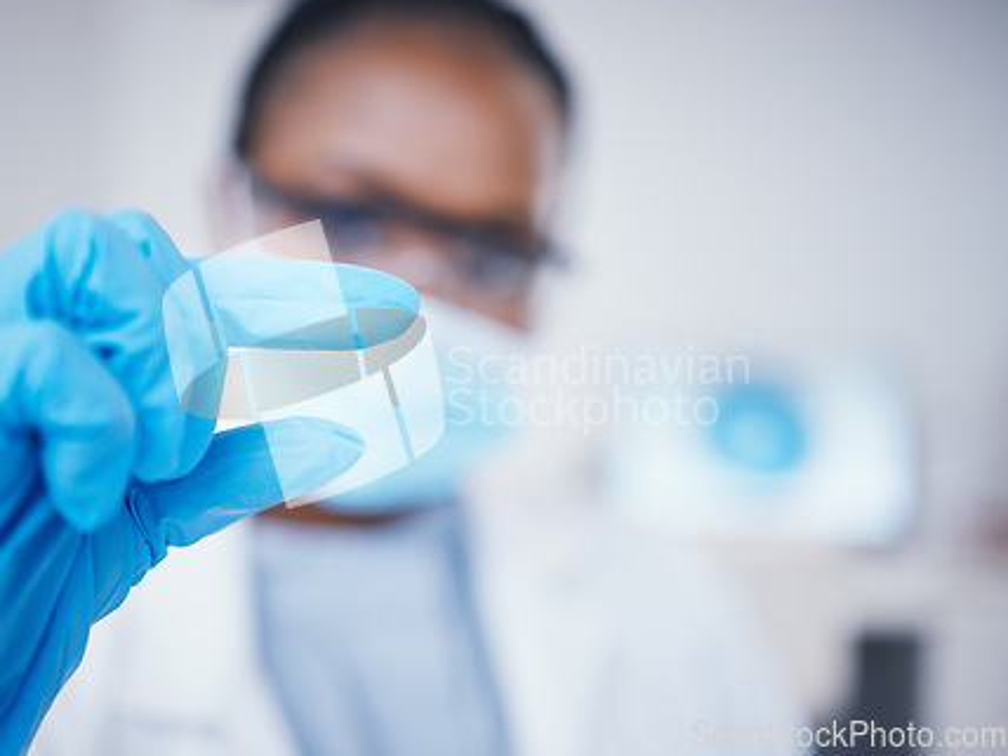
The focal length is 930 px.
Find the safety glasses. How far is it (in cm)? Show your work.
Location: (392, 217)
Endpoints: (253, 196), (564, 264)
Span in pixels = sqrt((564 - 253)**2 + (264 - 196)**2) = 318 px
True span ~ 17.0 cm
Distance from the camera = focal length * true span / span in pixels = 930 * 17.0 / 318 = 49.7 cm
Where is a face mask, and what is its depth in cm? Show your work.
Location: (462, 408)
Endpoints: (399, 512), (498, 323)
Span in pixels = sqrt((498 - 399)**2 + (512 - 323)**2) = 213 px
True span ~ 8.3 cm
Distance from the camera = focal length * true span / span in pixels = 930 * 8.3 / 213 = 36.2 cm
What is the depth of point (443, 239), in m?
0.496
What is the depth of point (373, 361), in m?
0.282
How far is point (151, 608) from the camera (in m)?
0.453
